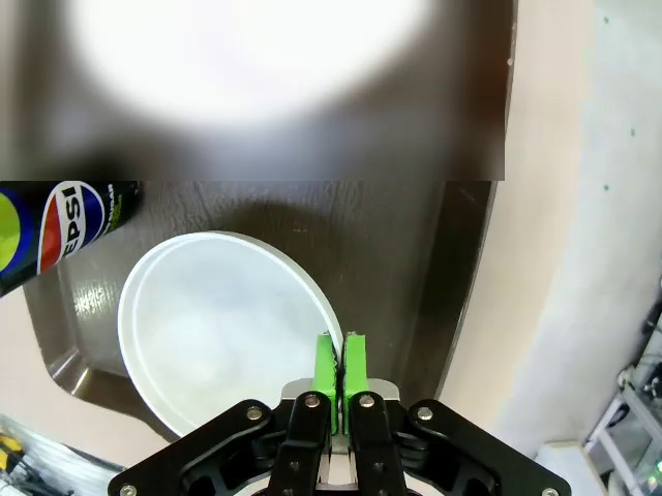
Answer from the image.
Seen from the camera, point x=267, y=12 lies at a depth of 6.2 inches.
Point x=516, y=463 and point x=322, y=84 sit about 6.9 inches from each other.
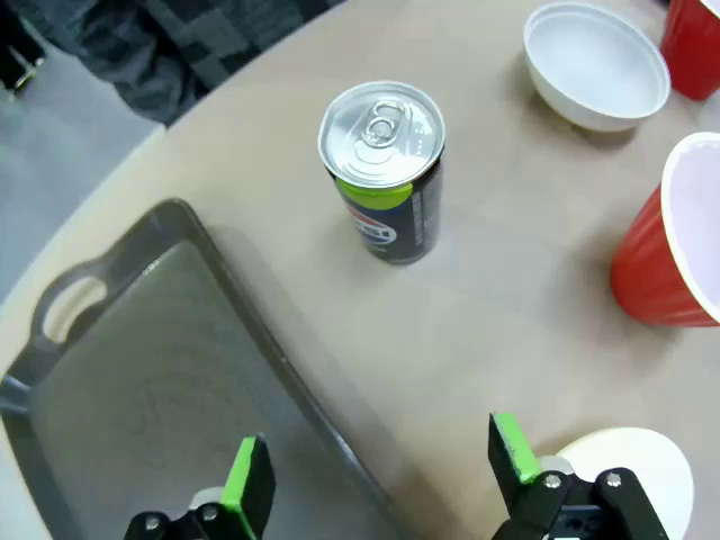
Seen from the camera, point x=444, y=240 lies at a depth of 9.7 inches.
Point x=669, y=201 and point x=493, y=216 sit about 4.7 inches from each other.
